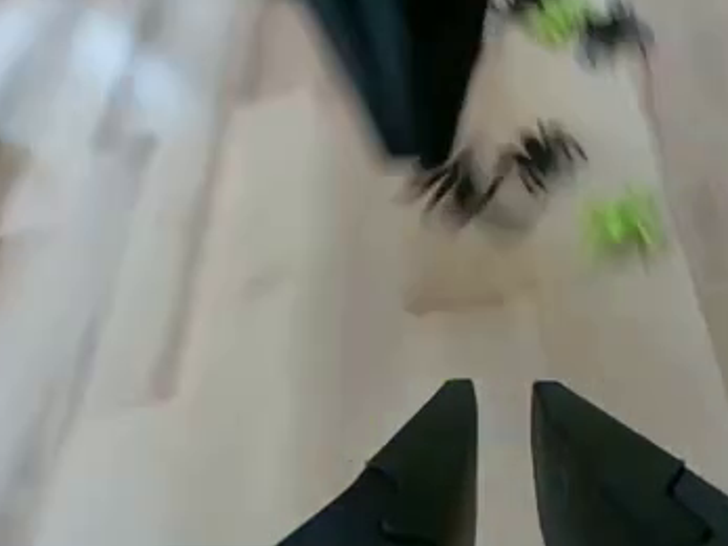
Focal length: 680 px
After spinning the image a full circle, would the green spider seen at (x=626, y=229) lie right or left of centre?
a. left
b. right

b

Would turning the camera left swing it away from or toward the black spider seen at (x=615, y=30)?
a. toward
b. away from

b

